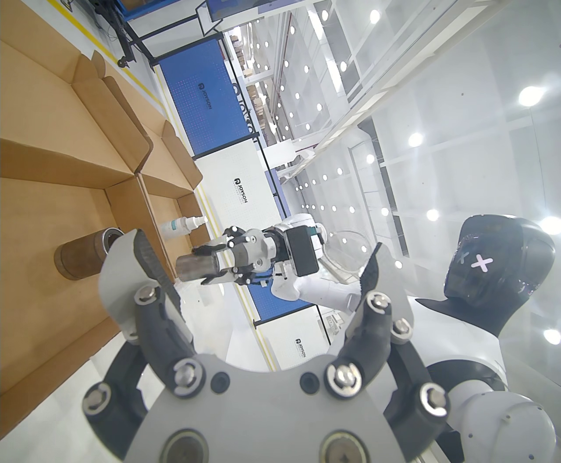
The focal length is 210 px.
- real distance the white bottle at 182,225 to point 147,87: 4.04 m.
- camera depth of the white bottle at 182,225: 0.45 m.
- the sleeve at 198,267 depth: 0.28 m.
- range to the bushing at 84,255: 0.25 m.
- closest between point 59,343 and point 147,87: Point 59,343.
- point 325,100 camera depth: 4.51 m.
